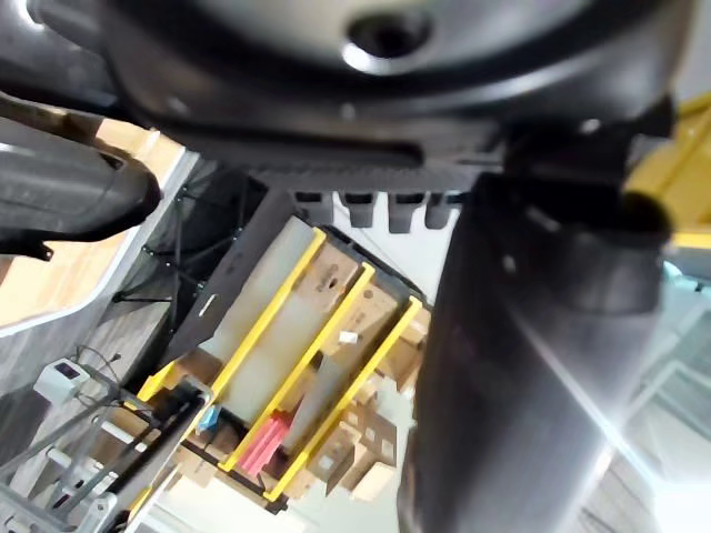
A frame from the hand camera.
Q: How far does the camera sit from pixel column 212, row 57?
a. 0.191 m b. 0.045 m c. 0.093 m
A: b
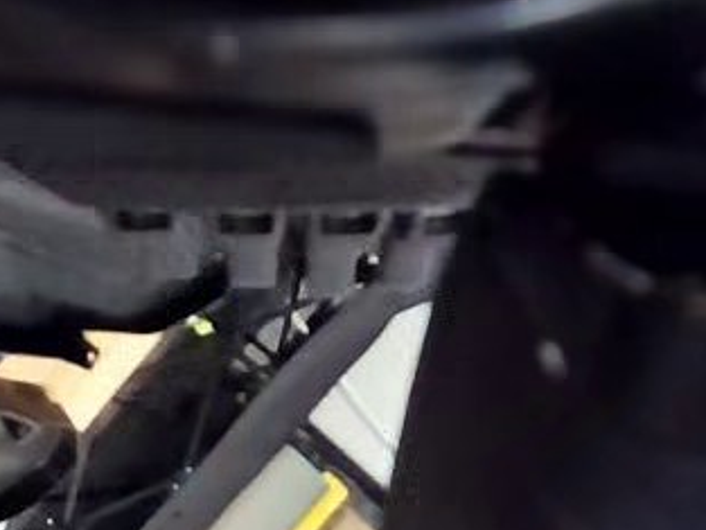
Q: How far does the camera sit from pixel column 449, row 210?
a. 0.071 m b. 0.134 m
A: a
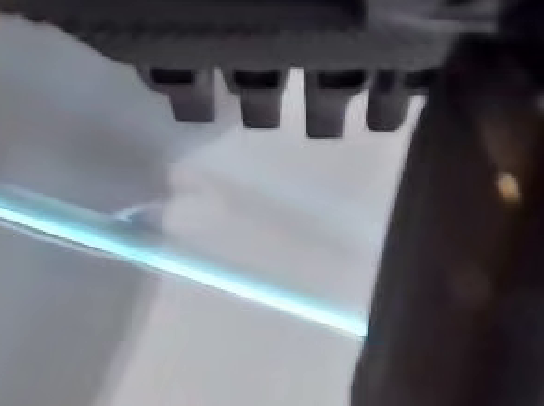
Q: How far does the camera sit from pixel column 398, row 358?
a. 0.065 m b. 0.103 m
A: a
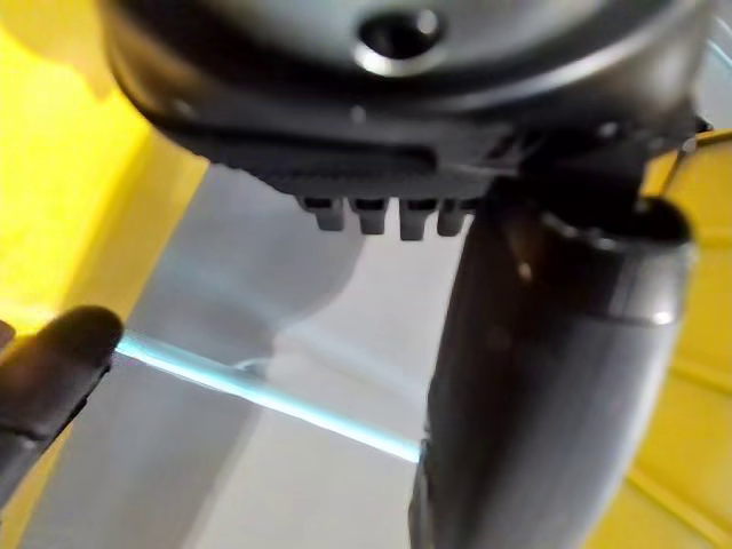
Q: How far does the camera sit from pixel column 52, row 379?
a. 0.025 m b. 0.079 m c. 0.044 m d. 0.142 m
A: b
